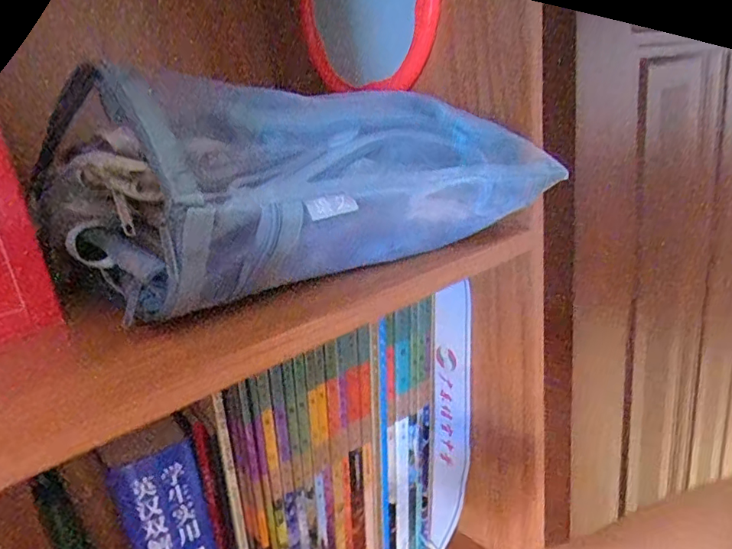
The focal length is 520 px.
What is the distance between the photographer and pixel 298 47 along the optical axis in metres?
0.462

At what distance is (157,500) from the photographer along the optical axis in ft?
1.119

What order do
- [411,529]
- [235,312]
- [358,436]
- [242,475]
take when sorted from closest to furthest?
[235,312] → [242,475] → [358,436] → [411,529]

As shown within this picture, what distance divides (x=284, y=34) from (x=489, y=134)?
10.13 inches

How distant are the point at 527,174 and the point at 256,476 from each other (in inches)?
10.47

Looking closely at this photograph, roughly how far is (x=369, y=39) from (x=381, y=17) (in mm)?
31

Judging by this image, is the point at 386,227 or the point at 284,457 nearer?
the point at 386,227

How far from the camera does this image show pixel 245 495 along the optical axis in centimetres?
36.9

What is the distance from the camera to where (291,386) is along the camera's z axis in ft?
1.176

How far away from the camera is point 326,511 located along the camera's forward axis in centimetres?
39.9

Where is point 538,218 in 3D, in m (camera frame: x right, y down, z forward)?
(0.115, -0.037, 0.346)

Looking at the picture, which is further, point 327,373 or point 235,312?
point 327,373

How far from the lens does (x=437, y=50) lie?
37.8cm

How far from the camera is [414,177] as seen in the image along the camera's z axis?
0.884ft

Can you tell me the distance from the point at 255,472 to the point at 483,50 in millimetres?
309

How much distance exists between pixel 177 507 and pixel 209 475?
0.042 metres

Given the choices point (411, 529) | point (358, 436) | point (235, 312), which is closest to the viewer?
point (235, 312)

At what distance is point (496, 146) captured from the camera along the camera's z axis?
0.309 metres

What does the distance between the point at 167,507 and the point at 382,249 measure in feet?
0.743

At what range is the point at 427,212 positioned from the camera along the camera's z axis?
0.933 feet

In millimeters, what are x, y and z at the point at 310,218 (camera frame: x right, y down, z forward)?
(-23, -24, 221)

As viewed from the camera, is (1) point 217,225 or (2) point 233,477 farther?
(2) point 233,477

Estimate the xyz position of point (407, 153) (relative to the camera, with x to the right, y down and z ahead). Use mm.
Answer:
(22, -64, 275)
